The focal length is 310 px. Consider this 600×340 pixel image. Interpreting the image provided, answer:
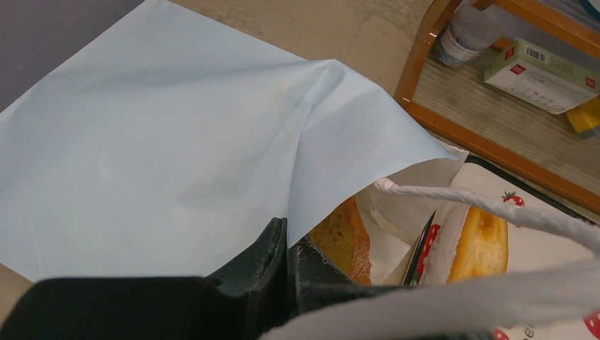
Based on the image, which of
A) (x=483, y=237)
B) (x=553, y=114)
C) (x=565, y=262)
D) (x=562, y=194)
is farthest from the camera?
(x=553, y=114)

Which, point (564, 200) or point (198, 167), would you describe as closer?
point (198, 167)

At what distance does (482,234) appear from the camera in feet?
1.014

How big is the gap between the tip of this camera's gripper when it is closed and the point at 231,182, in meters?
0.109

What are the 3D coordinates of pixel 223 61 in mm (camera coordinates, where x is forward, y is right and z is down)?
(283, -75, -103)

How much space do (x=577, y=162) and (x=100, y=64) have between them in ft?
1.952

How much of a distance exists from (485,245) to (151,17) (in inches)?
16.38

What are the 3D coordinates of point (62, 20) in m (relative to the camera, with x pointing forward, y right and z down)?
(0.317, -0.254, -0.160)

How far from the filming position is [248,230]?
232mm

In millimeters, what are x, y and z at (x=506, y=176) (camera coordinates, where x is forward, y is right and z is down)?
(386, 258, 4)

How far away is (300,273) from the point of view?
80 millimetres

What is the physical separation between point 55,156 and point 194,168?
12.0 cm

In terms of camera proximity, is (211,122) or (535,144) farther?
(535,144)

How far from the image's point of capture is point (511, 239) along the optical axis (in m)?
0.364

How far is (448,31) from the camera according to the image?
0.373 metres

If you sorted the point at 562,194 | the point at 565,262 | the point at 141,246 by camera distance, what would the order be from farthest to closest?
the point at 562,194 > the point at 565,262 > the point at 141,246

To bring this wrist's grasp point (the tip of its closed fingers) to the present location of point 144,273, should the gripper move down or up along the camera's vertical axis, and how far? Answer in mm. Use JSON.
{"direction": "down", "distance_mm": 54}

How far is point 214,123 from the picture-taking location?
0.815 feet

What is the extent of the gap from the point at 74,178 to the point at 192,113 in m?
0.111

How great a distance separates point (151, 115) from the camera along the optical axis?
0.840ft

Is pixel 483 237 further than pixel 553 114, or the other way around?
pixel 553 114

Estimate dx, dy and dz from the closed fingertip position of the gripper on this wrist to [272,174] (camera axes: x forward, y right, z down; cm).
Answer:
(8.3, -1.7, -2.3)

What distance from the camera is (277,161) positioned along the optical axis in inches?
9.10

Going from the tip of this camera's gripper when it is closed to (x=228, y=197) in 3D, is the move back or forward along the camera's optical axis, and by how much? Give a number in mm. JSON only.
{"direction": "forward", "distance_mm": 94}

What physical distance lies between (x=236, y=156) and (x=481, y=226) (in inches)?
10.07

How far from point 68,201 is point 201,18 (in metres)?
0.213

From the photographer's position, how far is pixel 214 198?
0.244 metres
